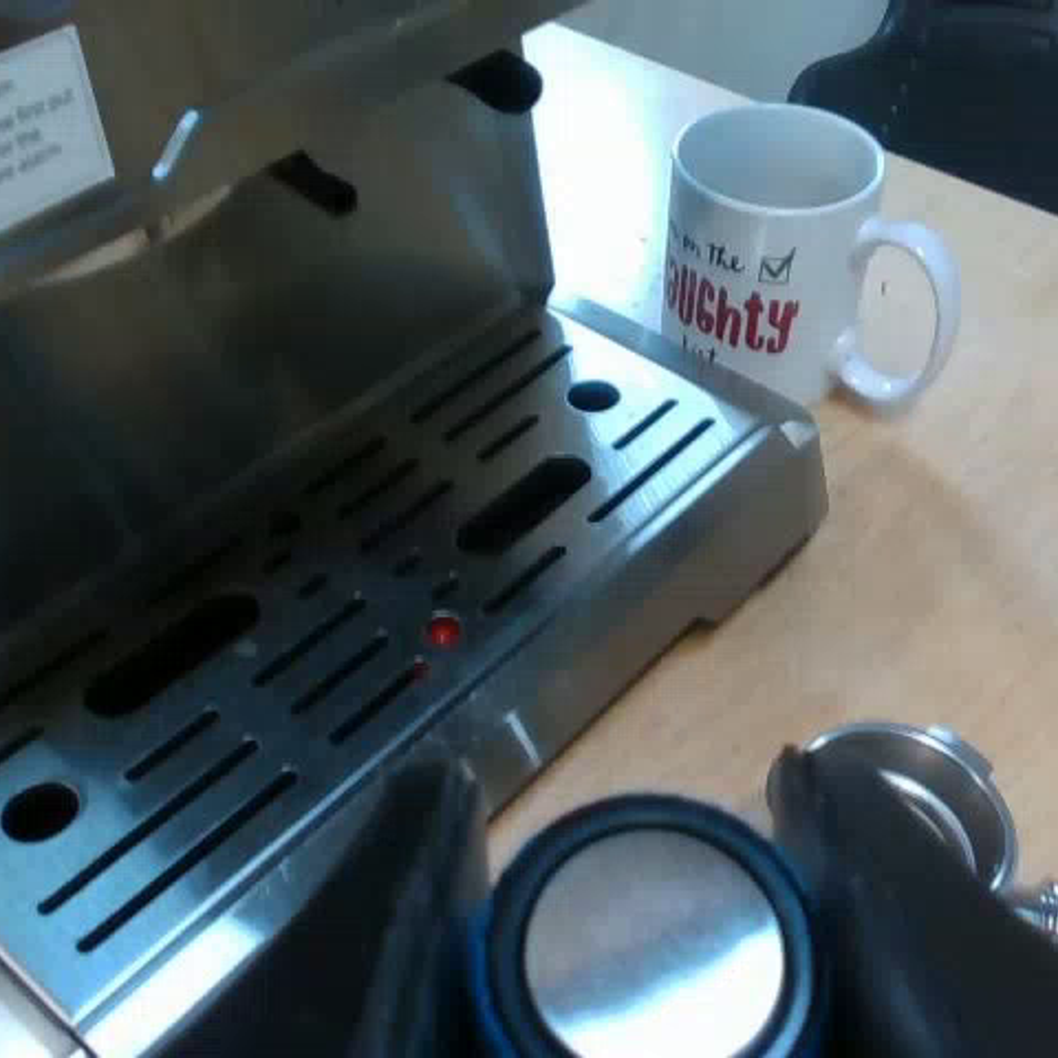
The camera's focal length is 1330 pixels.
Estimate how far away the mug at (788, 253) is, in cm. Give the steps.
True span ≈ 10.7 cm
Edge pixels: (669, 247), (955, 262)
Span in the image = √((955 − 669)² + (262 − 247)²) = 286 px
Distance from the camera = focal length × true span ÷ span in the image = 1330 × 10.7 ÷ 286 = 49.8 cm
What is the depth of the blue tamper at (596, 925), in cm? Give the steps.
True span ≈ 2.4 cm
Edge pixels: (470, 925), (810, 925)
Span in the image = 810 − 470 = 340 px
Distance from the camera = focal length × true span ÷ span in the image = 1330 × 2.4 ÷ 340 = 9.4 cm
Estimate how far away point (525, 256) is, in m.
0.50
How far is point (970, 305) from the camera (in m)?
0.61
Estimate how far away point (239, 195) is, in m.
0.38
